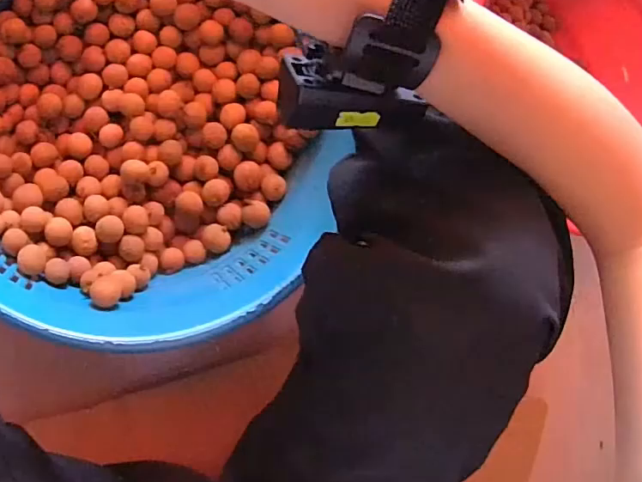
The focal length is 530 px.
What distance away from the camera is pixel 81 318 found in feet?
1.106

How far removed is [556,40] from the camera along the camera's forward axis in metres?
0.627

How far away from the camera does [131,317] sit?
35.1 cm

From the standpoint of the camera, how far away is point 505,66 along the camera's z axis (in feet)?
0.648

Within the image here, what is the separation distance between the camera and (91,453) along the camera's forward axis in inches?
16.96

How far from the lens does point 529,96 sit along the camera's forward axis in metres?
0.201

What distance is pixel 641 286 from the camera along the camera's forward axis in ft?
0.664

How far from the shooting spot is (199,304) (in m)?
0.370

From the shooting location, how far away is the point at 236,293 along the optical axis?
0.378m
